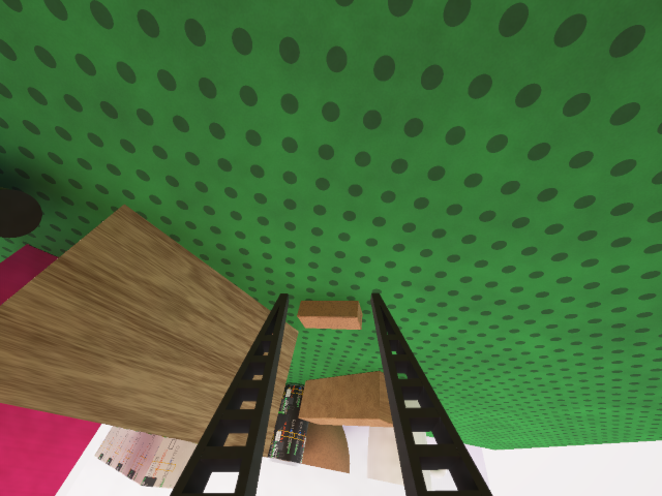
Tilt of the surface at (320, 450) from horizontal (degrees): 79°
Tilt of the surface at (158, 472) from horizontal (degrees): 90°
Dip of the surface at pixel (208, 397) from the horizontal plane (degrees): 90°
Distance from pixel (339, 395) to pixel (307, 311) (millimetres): 236 mm
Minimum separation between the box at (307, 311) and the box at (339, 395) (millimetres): 169 mm
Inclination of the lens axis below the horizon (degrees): 42°
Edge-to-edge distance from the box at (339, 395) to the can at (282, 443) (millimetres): 25 mm
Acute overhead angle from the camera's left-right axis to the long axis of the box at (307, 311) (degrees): 14°
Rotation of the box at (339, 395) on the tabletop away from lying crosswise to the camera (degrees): 46°
